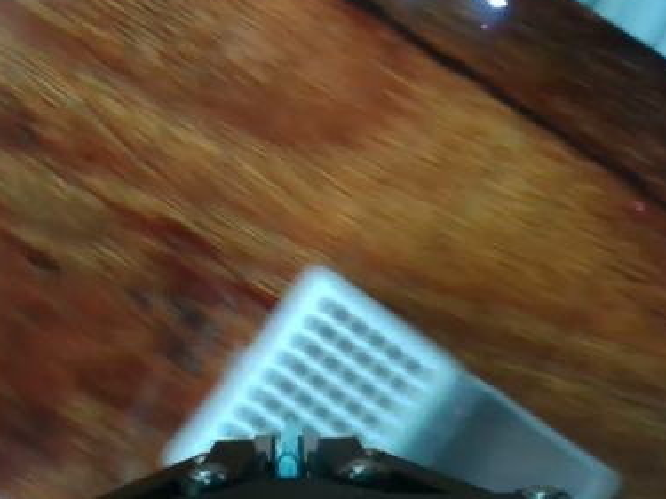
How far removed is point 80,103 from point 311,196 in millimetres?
129

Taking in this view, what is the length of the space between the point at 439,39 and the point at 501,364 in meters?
0.170

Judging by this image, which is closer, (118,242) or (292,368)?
(292,368)

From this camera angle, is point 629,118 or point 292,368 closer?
point 292,368

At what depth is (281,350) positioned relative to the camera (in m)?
0.361

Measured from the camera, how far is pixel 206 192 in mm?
413

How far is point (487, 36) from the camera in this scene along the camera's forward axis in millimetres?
414

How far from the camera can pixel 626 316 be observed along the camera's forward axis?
0.419m

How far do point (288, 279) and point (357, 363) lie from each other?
2.88 inches

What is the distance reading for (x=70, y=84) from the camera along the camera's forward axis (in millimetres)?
410

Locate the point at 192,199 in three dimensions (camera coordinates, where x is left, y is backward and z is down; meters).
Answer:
(0.073, -0.413, -0.026)

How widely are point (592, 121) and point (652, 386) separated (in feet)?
0.455

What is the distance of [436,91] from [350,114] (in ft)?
0.149

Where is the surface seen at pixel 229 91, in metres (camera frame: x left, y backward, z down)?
(0.053, -0.412, -0.082)

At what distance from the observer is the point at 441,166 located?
0.415 metres

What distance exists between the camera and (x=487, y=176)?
41.6cm

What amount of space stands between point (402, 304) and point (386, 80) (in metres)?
0.116

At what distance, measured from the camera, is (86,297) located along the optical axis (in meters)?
0.413

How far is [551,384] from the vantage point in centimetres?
41.9

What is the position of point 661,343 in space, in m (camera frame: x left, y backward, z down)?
(-0.167, -0.420, 0.048)

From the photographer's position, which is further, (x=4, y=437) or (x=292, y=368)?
(x=4, y=437)
